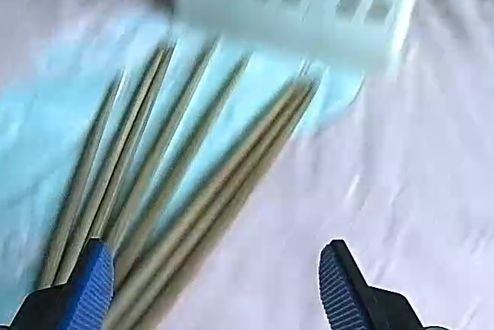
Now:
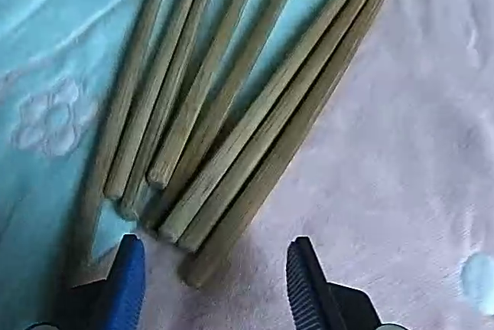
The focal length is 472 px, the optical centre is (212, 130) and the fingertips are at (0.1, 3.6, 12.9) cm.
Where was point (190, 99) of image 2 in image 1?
[110, 243]
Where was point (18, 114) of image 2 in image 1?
out of view
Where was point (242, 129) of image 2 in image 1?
[145, 269]
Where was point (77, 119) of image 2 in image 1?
[26, 256]
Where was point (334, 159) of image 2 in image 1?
[213, 296]
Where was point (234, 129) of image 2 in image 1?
[140, 268]
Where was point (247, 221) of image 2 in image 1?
out of view
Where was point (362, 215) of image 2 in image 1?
out of view
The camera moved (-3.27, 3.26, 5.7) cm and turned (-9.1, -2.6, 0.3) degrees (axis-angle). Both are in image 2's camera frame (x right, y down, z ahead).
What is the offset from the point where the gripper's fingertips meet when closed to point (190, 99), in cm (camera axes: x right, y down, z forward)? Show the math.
Match in image 1: (110, 243)
Lens distortion: too large to triangulate
Depth ≈ 17.5 cm
Right of the camera = (x − centre x) × depth ÷ focal length = (190 − 212) × 17.5 ÷ 472 = -0.8 cm
Down from the camera = (y − centre y) × depth ÷ focal length = (99 − 130) × 17.5 ÷ 472 = -1.1 cm
From the fingertips = (right, down, depth) − fingertips = (-0.8, -1.1, 17.5) − (0.1, 3.6, 12.9) = (-0.9, -4.7, 4.6) cm
Between the fingers? no
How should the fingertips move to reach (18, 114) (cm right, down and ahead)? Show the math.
Match in image 1: out of view, so can't triangulate
Depth ≈ 18.6 cm
Right of the camera ≈ -8.1 cm
Down from the camera ≈ -0.7 cm
From the fingertips = (right, down, depth) − fingertips = (-8.1, -0.7, 18.6) − (0.1, 3.6, 12.9) = (-8.2, -4.3, 5.7) cm
Between the fingers? no
